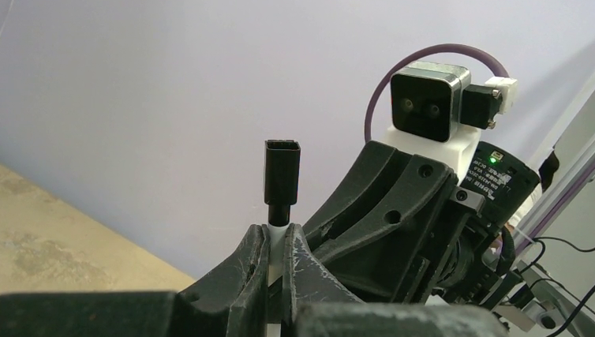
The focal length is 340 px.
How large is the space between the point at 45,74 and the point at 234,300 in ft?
2.525

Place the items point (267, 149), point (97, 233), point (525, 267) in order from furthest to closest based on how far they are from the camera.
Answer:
point (525, 267) → point (97, 233) → point (267, 149)

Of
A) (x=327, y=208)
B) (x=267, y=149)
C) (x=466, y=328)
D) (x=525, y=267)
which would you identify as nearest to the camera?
(x=466, y=328)

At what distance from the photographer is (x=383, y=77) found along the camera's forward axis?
649 mm

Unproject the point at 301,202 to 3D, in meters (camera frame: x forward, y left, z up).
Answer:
(0.684, -0.007, -0.068)

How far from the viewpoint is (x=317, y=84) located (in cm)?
64.5

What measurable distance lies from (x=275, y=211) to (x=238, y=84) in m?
0.549

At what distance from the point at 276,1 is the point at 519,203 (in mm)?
536

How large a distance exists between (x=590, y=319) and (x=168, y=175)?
0.796m

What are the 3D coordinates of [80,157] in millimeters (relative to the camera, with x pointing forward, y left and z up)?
(669, 431, 22)

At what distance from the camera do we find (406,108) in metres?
0.211

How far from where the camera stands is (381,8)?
626 mm

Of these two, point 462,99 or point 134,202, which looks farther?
point 134,202

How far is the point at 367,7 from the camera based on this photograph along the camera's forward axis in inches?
24.61

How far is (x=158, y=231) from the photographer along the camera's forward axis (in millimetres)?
694

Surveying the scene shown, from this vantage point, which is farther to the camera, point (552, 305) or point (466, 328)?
point (552, 305)

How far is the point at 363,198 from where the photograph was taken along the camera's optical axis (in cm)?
18.8

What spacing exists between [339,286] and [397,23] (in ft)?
2.139

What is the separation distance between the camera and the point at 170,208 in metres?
0.686

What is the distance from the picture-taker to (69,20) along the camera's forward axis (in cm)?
62.3

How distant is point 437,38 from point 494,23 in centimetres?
11.2

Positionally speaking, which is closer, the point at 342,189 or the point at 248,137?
the point at 342,189

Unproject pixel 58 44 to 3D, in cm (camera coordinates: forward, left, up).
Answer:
(63.3, 44.7, 23.2)
